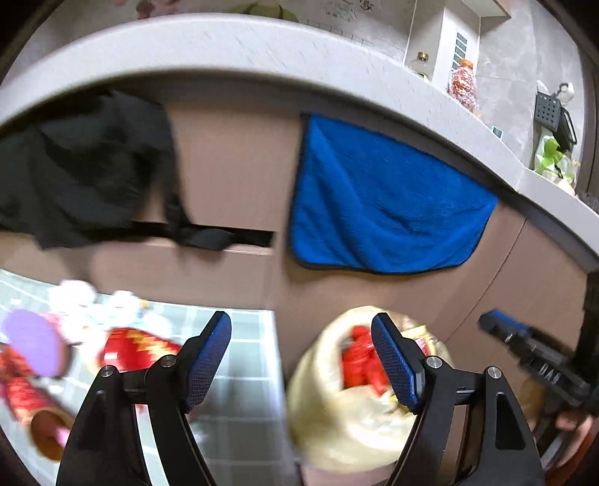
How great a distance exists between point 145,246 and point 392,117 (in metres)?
0.306

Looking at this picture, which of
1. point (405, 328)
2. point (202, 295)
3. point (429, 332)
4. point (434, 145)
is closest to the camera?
point (434, 145)

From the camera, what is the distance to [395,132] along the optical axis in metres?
0.210

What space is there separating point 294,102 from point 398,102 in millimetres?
100

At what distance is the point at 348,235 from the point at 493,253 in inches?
13.25

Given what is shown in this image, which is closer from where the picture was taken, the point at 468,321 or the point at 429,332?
the point at 468,321

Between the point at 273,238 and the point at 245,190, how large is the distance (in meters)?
0.066

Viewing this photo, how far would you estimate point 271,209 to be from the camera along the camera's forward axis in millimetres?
237

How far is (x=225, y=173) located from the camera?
8.08 inches

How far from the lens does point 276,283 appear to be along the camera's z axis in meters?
0.292

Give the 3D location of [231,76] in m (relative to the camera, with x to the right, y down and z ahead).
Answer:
(-0.060, -0.152, 0.150)

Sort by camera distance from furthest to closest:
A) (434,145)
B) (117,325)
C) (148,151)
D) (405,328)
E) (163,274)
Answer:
(405,328), (163,274), (434,145), (117,325), (148,151)

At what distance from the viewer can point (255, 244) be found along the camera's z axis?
10.50 inches

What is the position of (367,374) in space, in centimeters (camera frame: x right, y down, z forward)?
(9.2, 16.7, 27.1)

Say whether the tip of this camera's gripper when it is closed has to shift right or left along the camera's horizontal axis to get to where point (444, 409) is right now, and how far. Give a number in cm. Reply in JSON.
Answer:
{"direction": "right", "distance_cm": 4.3}

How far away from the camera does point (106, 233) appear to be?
0.203 m

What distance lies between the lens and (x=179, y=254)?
0.242m

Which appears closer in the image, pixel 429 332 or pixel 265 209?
pixel 265 209

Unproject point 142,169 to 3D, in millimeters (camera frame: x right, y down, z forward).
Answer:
(-148, -77, 169)

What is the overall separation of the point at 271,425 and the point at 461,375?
0.648 feet

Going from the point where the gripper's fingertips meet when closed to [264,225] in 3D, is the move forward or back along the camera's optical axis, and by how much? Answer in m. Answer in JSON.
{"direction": "forward", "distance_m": 0.115}

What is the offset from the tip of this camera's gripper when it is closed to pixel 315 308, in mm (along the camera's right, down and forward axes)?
(23, 48, 201)

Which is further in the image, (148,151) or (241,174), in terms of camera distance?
(241,174)

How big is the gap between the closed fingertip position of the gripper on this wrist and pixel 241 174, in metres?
0.146

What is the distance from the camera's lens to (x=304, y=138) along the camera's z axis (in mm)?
194

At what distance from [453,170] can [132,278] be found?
0.445 meters

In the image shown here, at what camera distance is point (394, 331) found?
92 millimetres
